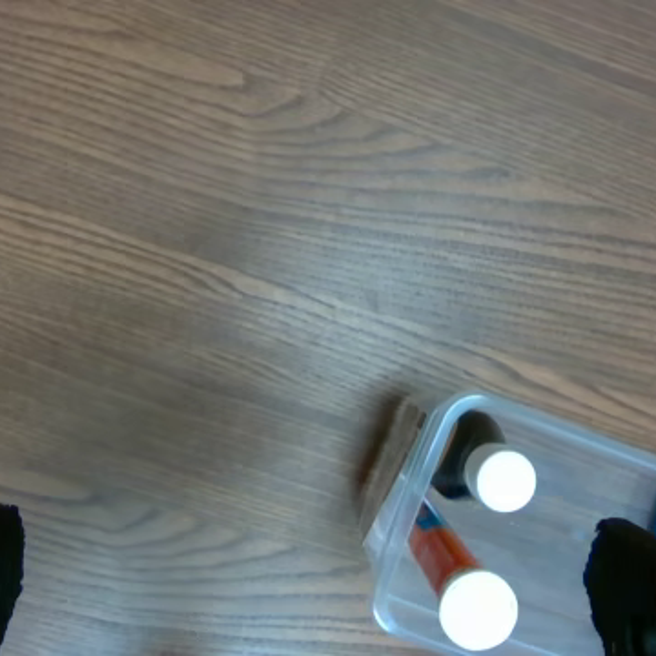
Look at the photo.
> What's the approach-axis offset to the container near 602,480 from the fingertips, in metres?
About 0.251 m
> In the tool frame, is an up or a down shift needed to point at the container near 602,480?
Down
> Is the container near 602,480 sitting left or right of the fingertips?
Right
